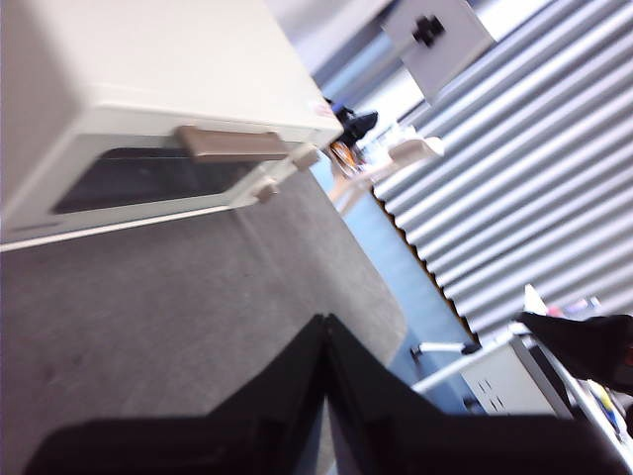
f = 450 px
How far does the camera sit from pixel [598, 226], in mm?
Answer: Approximately 2877 millimeters.
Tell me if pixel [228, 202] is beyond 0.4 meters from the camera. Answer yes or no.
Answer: Yes.
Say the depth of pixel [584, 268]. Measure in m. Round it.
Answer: Approximately 2.97 meters.
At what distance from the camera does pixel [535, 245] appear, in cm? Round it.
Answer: Approximately 308 centimeters.
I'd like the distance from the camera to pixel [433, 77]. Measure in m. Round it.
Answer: Approximately 1.18 meters.
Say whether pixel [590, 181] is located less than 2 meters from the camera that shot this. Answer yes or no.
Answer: No.
